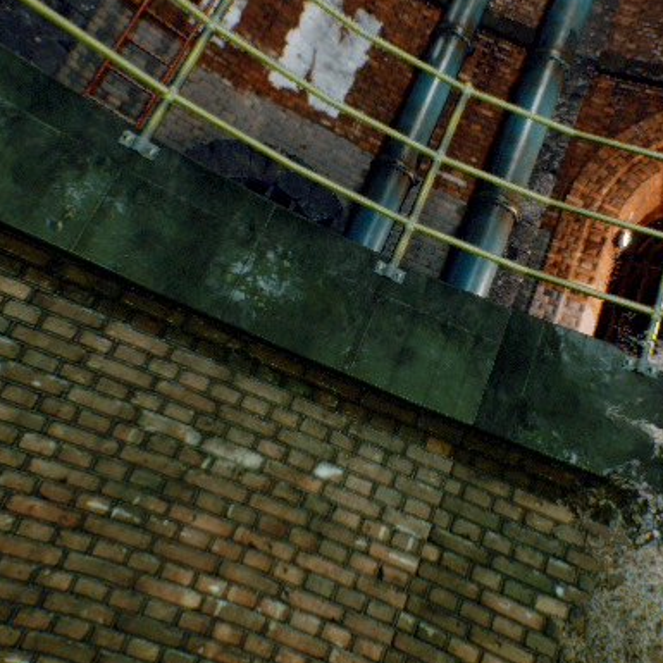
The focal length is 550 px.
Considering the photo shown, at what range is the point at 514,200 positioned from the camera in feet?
20.1

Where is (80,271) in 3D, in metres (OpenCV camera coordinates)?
(-1.28, -0.33, 3.03)

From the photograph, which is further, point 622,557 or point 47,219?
point 622,557

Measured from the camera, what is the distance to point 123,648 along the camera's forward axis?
307 cm

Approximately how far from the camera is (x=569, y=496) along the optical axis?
305cm

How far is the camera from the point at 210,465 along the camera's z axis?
10.5 ft

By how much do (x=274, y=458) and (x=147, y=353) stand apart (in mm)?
902

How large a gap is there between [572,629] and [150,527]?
225cm

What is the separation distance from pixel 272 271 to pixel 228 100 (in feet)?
13.9

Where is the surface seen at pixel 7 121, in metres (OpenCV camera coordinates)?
(-1.41, -0.94, 2.54)

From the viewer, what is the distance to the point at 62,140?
104 inches

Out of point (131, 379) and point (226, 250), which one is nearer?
point (226, 250)

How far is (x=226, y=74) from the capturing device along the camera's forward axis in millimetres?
6338

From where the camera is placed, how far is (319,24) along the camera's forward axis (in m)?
6.70

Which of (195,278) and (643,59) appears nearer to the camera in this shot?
(195,278)

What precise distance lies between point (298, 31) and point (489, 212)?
3.30 meters

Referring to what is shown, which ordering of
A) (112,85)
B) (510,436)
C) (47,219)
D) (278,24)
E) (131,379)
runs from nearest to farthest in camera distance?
(47,219) < (510,436) < (131,379) < (112,85) < (278,24)

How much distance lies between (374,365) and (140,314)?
4.23 ft

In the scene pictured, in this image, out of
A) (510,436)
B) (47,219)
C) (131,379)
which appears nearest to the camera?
(47,219)

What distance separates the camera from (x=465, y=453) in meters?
3.22

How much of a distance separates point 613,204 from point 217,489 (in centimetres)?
583

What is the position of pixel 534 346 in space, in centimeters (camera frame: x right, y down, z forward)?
(113, 8, 295)

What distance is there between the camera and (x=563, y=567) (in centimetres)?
298
